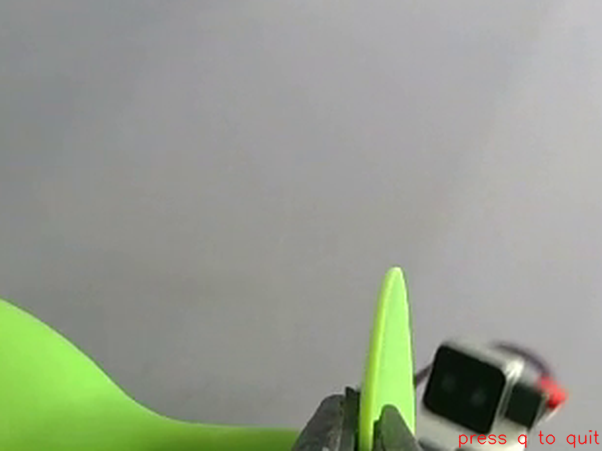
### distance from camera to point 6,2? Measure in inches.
29.5

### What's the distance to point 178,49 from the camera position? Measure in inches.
28.7

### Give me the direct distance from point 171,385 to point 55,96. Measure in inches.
11.4

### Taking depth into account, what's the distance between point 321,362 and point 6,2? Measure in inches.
17.3

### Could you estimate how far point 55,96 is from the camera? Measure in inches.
29.3

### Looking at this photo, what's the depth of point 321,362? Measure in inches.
28.5

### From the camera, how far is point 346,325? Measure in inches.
28.3

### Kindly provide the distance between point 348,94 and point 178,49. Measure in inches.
6.3

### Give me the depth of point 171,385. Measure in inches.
29.3

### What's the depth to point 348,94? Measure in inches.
27.8

